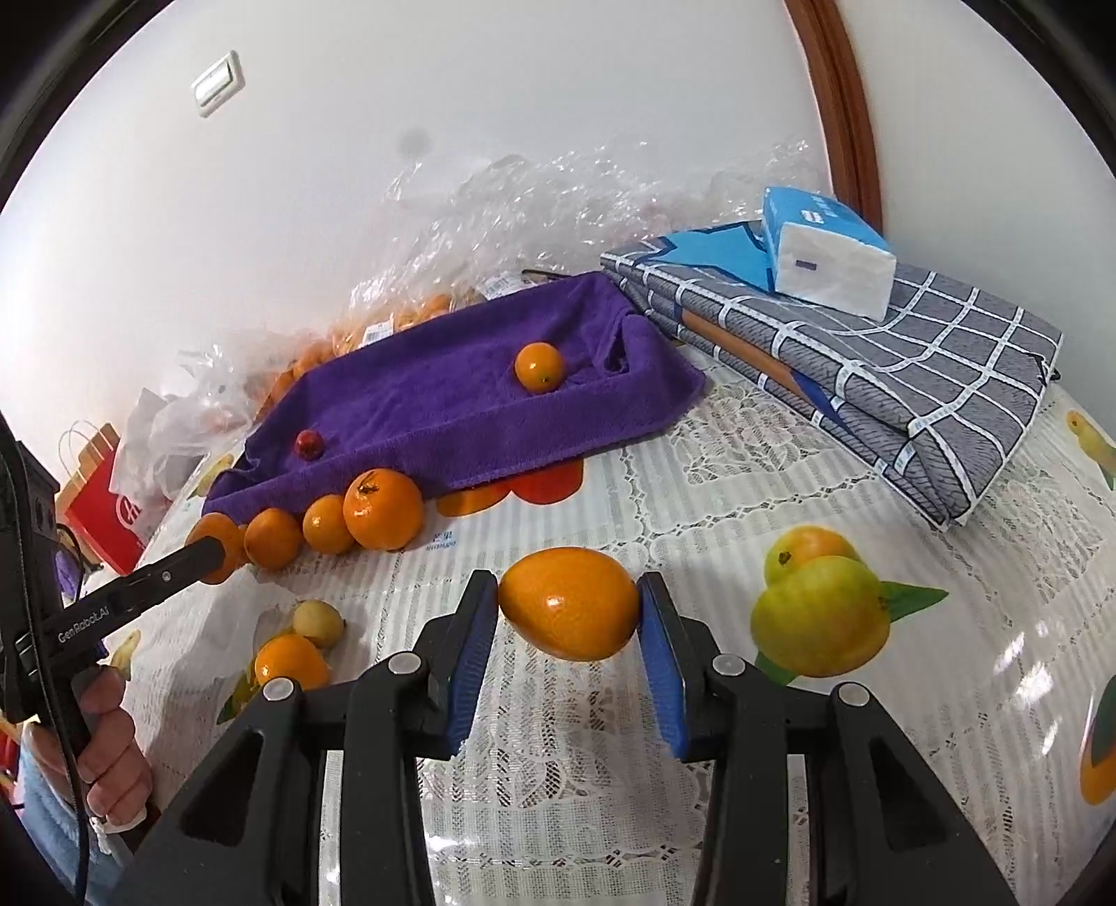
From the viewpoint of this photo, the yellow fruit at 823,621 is 121 mm away.
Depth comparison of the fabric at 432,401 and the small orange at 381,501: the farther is the fabric.
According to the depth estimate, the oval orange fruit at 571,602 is 100 mm from the camera.
